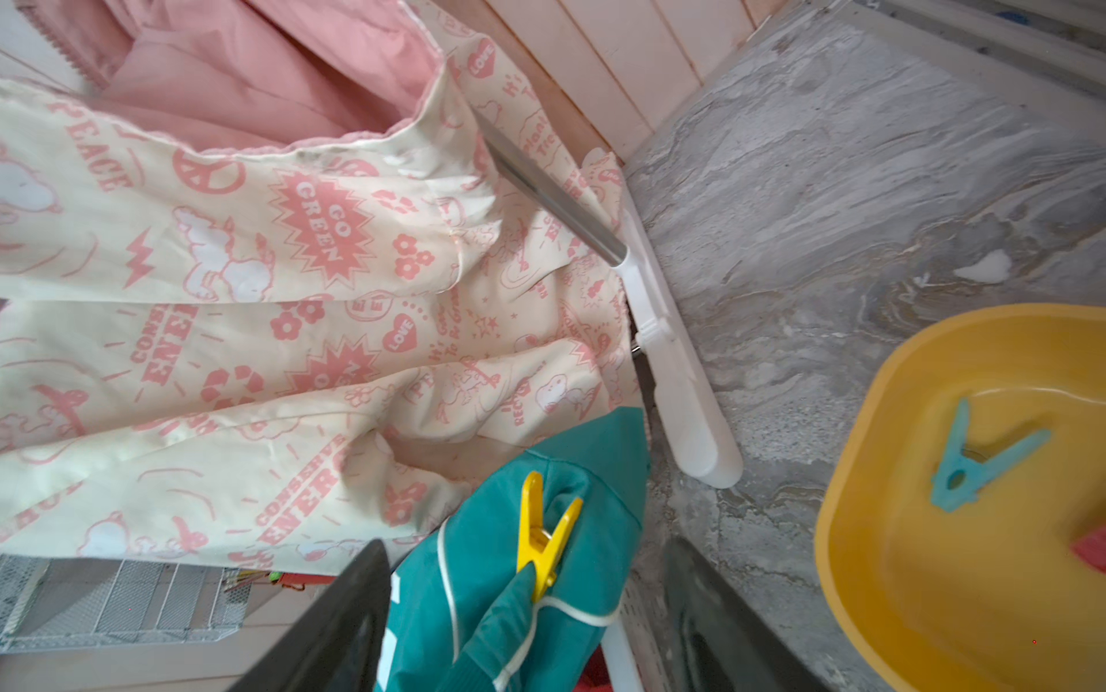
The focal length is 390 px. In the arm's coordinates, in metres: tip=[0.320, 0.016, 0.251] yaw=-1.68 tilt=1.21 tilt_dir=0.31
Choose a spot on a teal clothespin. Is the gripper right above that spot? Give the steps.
Teal clothespin: at (969, 474)
Where the gripper would land: (829, 589)
Gap right in the image ≈ 0.080 m
Gap up in the image ≈ 0.046 m
Image right, in the arm's axes = (cos(yaw), sin(yaw)) = (cos(-1.68), sin(-1.68)) = (-0.109, -0.994)
Image up, in the arm's axes = (-sin(yaw), cos(yaw)) = (0.994, -0.109)
Move = gap right × image right + gap up × image up = 0.080 × (-0.109, -0.994) + 0.046 × (0.994, -0.109) = (0.037, -0.085) m
Goal = tip + move = (0.320, 0.016) + (0.037, -0.085) = (0.357, -0.069) m
Length of the move = √(0.037² + (-0.085)²) = 0.093 m
Lined up (within 0.02 m)? 0.093 ≥ 0.02, so no
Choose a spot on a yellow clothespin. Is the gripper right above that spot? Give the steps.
Yellow clothespin: at (544, 534)
Where the gripper would land: (829, 589)
Gap right in the image ≈ -0.070 m
Gap up in the image ≈ 0.018 m
Image right, in the arm's axes = (cos(yaw), sin(yaw)) = (cos(-1.68), sin(-1.68)) = (-0.109, -0.994)
Image up, in the arm's axes = (-sin(yaw), cos(yaw)) = (0.994, -0.109)
Move = gap right × image right + gap up × image up = -0.070 × (-0.109, -0.994) + 0.018 × (0.994, -0.109) = (0.026, 0.068) m
Goal = tip + move = (0.320, 0.016) + (0.026, 0.068) = (0.346, 0.084) m
Length of the move = √(0.026² + 0.068²) = 0.073 m
Lined up (within 0.02 m)? 0.073 ≥ 0.02, so no
